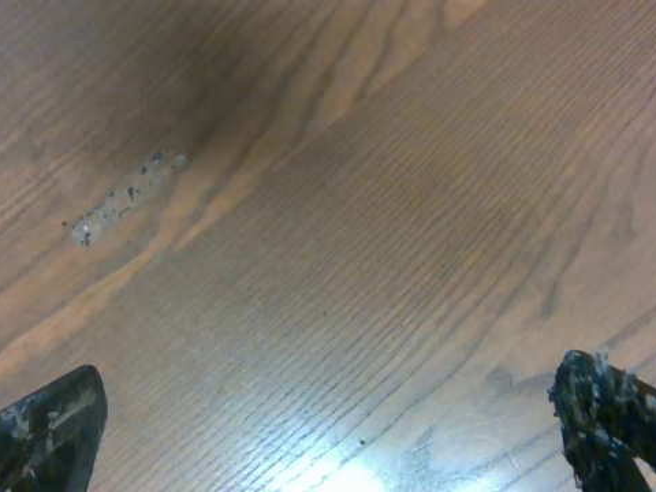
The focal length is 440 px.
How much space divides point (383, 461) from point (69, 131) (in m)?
0.276

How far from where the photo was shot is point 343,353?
0.269 m

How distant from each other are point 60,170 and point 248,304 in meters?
0.140

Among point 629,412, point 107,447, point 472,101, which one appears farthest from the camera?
point 472,101

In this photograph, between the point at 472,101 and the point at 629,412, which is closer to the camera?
the point at 629,412

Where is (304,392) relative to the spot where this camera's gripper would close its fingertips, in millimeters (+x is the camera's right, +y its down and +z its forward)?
(-12, 54, 171)

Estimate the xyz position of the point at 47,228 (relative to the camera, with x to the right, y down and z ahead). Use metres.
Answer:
(-0.169, -0.010, 0.261)

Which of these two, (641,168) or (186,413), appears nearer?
(186,413)

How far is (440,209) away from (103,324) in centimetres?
21.7

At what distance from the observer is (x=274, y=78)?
10.99 inches

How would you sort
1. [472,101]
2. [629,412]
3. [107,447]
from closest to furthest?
1. [629,412]
2. [107,447]
3. [472,101]

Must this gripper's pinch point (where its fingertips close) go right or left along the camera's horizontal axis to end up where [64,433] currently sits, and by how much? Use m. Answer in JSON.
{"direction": "left", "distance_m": 0.046}

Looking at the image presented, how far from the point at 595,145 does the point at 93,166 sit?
1.047ft

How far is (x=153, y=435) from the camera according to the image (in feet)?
0.846

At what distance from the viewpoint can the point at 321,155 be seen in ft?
0.911

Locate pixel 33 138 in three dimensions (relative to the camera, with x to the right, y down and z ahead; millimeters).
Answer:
(-179, -65, 264)

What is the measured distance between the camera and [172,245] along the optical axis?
267 millimetres

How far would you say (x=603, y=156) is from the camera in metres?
0.291

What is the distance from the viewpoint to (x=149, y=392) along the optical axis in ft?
0.851

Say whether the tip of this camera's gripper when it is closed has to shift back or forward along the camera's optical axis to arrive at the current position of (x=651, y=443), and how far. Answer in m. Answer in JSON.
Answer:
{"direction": "back", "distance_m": 0.026}

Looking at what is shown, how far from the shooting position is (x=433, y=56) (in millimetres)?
288

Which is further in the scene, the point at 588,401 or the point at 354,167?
the point at 354,167

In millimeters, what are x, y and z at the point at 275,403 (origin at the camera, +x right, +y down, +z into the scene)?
(-32, 94, 264)

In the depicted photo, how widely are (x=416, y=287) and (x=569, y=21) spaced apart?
20.8 cm

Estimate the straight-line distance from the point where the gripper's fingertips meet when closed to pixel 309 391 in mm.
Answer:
179

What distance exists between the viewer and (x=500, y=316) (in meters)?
0.278

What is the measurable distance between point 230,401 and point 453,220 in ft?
0.574
